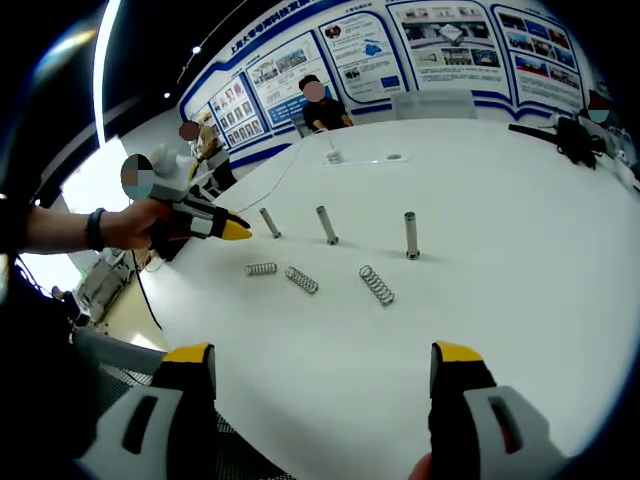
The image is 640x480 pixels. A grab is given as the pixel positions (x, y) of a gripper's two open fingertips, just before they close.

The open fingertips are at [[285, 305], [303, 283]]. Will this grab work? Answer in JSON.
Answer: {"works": false, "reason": "finger_hits_object"}

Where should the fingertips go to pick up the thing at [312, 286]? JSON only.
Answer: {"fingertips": [[291, 291], [311, 272]]}

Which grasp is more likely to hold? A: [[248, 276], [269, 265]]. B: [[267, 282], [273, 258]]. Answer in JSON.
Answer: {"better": "B", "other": "slips"}

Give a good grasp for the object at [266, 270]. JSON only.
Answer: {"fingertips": [[255, 281], [264, 261]]}

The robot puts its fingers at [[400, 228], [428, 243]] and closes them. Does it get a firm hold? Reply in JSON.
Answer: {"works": true}

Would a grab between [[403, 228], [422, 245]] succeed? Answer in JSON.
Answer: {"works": true}

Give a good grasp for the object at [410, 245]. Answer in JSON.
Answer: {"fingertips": [[399, 236], [424, 239]]}

